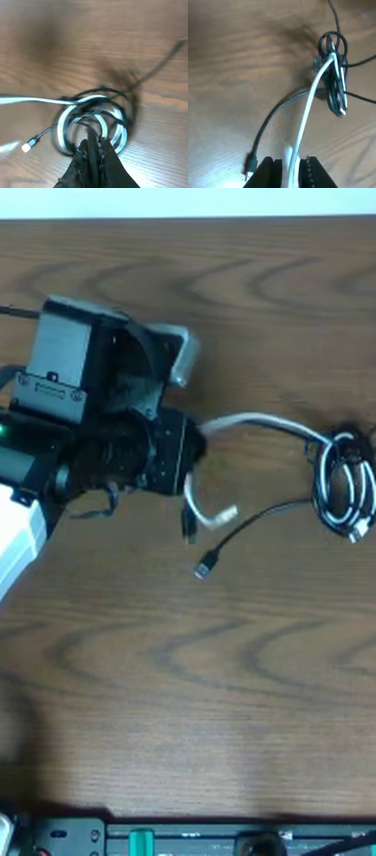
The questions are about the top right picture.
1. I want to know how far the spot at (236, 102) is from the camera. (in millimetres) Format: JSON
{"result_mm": 288}
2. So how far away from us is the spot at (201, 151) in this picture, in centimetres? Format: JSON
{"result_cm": 26.4}
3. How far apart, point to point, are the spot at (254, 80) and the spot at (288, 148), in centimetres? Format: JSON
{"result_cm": 11.8}
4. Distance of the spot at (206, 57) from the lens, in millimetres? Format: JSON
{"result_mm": 281}
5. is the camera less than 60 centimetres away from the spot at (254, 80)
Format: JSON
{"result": true}
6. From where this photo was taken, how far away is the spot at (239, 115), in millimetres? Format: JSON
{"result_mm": 287}
